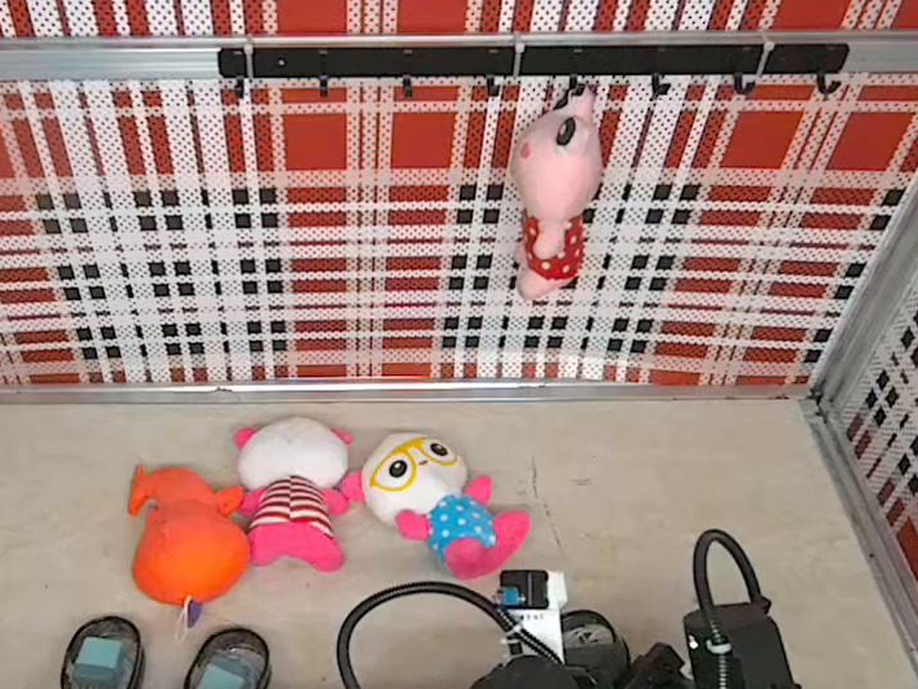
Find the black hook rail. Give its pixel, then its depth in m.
(321, 62), 0.901 m
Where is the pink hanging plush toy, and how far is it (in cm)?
(554, 162), 91.9 cm
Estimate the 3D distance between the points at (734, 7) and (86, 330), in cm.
81.0
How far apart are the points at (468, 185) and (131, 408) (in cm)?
51.9
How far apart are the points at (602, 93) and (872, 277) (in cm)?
42.9
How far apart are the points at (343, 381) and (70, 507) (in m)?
0.398
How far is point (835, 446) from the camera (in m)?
1.229
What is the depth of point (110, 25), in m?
0.902
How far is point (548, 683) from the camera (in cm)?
64.3
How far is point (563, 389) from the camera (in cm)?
130.0
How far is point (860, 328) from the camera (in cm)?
116.7
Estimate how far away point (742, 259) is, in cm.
113.8
